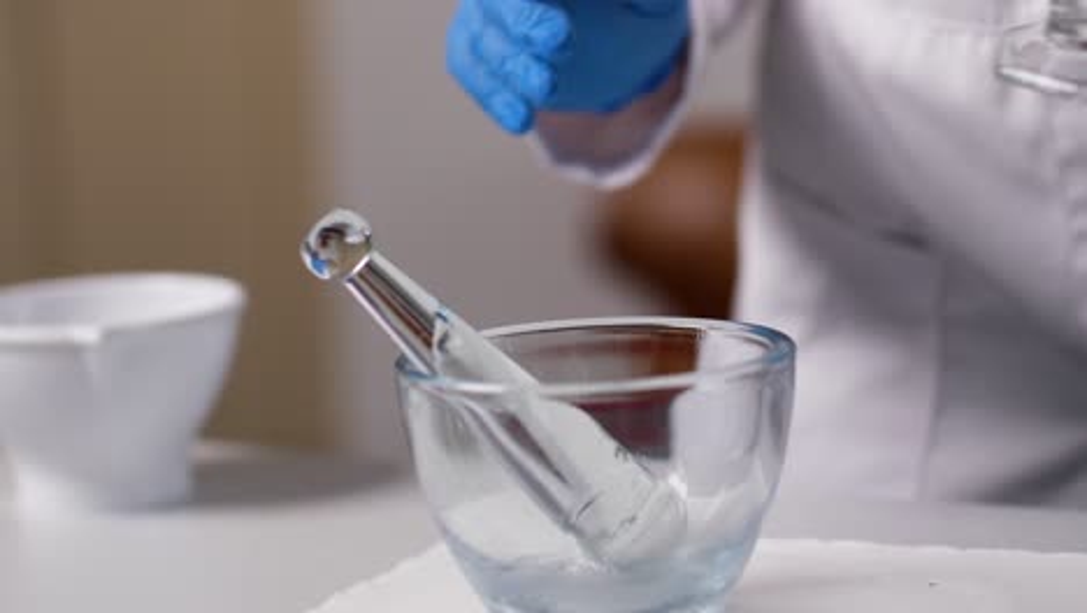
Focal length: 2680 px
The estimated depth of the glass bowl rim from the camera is 69.9 cm.
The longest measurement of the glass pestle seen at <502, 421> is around 13.0 cm.
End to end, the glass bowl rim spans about 10.8 cm.
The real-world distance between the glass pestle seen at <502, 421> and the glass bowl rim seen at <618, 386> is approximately 3.6 cm.
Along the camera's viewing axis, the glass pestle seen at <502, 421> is 71.5 cm out.
